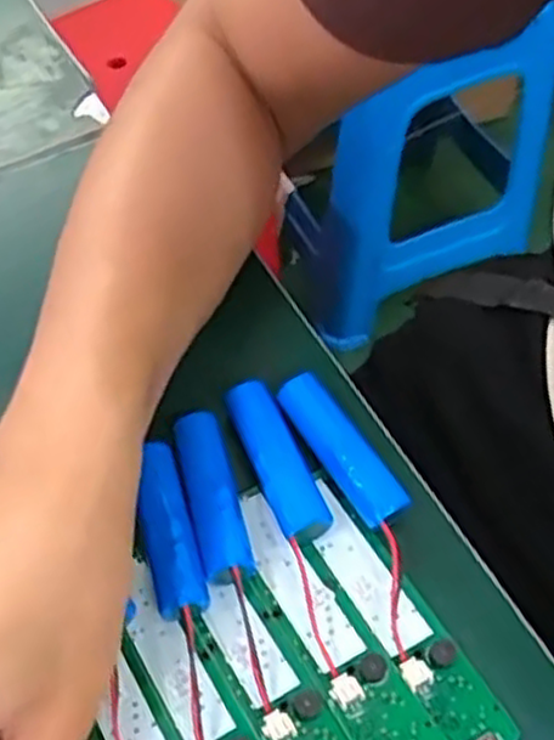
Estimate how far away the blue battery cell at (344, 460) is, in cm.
32.4
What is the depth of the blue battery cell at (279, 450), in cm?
32.3
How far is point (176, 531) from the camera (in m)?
0.300
